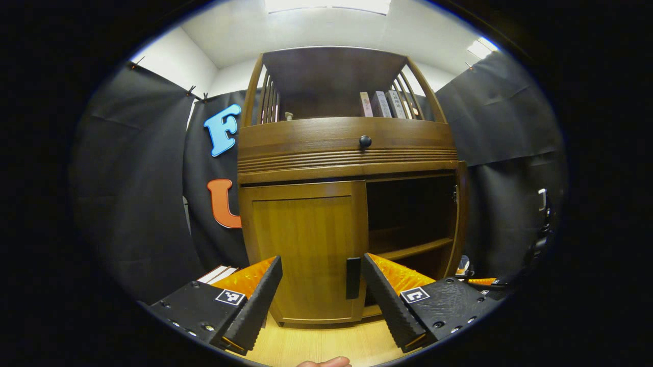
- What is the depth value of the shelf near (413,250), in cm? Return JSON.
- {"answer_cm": 33.5}
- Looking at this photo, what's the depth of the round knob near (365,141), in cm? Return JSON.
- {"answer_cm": 31.4}
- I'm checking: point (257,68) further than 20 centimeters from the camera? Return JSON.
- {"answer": true}
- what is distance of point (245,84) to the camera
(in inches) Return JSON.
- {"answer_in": 40.9}
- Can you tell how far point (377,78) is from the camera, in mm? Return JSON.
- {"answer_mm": 566}
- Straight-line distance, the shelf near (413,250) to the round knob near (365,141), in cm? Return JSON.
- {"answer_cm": 31.5}
